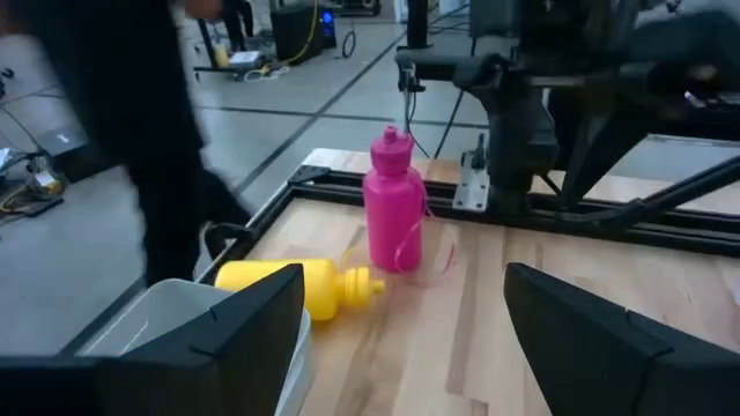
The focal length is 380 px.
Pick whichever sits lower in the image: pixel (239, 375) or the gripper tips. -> Pixel (239, 375)
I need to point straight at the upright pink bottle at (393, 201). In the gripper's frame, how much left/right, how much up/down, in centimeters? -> right by 1.2 / down by 8.2
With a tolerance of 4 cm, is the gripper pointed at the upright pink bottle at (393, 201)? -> Nope
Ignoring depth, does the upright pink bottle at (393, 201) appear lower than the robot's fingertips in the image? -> Nope
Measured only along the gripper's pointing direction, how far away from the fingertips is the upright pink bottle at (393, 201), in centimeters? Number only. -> 31.7
